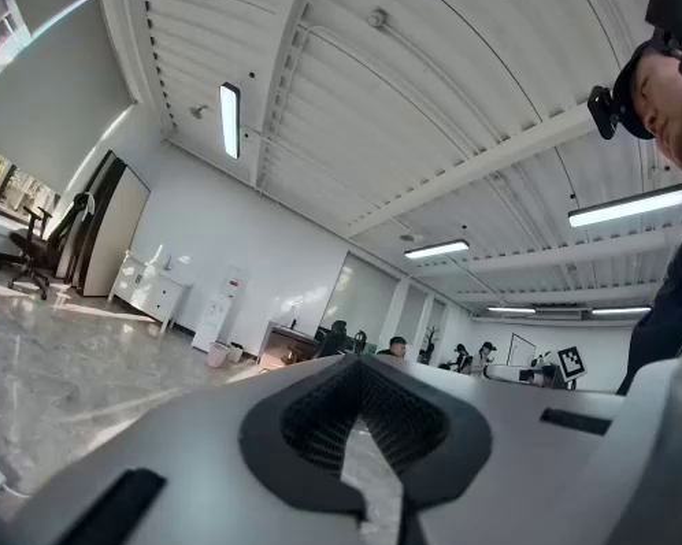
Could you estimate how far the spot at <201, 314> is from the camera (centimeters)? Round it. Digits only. 317
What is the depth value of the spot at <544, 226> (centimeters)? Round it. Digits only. 188
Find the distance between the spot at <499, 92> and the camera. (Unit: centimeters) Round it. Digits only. 92
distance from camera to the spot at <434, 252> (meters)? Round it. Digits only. 2.97
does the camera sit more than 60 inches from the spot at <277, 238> yes
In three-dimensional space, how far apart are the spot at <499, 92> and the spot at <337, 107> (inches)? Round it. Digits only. 56
